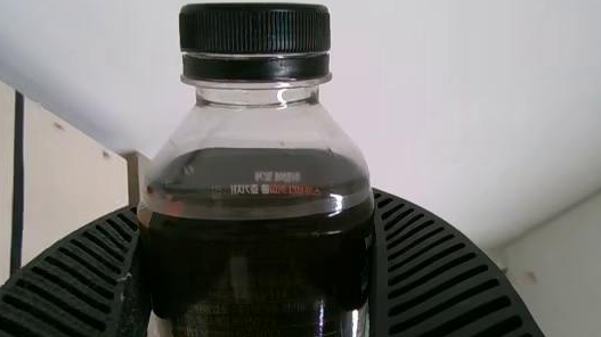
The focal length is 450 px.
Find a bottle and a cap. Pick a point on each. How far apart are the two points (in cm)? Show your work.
Bottle: at (257, 205), depth ≈ 9.5 cm
Cap: at (232, 42), depth ≈ 9.8 cm
Gap across the image ≈ 3.6 cm
Depth gap = 9.8 - 9.5 = 0.3 cm
Straight-line distance = sqrt(gap across the image^2 + depth gap^2) = sqrt(3.6^2 + 0.3^2) = 3.6 cm
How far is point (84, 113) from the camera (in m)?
0.768
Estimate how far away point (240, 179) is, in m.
0.097
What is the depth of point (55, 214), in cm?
67.6
